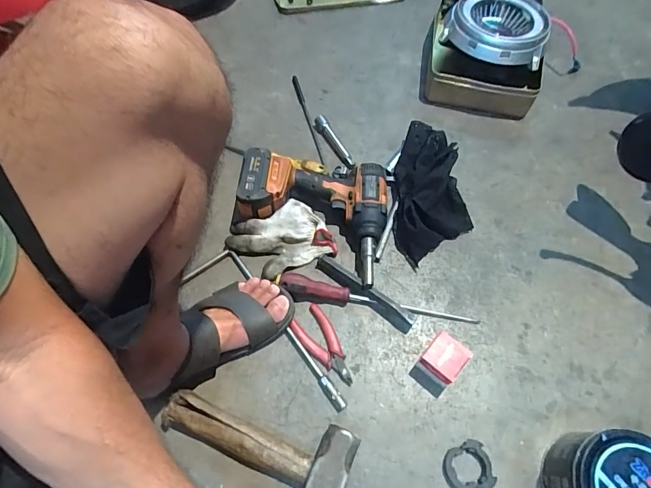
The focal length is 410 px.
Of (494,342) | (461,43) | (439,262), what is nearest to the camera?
(494,342)

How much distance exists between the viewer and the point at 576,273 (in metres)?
0.668

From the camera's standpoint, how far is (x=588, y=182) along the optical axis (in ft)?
2.416

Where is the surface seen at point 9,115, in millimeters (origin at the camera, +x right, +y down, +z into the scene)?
(-185, -75, 238)

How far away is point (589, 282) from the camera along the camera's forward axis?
66.1cm

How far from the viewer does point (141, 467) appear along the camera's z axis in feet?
1.028

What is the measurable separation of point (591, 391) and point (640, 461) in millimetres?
130

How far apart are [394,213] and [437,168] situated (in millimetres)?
105

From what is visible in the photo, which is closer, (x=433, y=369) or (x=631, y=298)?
(x=433, y=369)

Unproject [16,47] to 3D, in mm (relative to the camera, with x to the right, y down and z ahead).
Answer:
(-179, -114, 236)

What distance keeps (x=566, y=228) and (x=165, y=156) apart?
2.227 feet

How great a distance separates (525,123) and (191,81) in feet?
2.435

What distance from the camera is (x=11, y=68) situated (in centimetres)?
23.6

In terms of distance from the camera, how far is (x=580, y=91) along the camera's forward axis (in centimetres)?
84.8

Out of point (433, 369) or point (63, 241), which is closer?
point (63, 241)

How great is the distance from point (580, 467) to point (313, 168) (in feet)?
1.821

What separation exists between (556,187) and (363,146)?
356mm

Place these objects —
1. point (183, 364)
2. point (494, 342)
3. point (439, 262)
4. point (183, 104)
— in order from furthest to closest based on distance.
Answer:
point (439, 262)
point (494, 342)
point (183, 364)
point (183, 104)

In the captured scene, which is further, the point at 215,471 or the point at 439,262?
the point at 439,262

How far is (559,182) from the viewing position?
74.9cm

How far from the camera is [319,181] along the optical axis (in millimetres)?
686

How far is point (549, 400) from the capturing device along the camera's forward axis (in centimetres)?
57.6

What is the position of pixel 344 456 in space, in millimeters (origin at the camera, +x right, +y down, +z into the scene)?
(23, 259, 496)
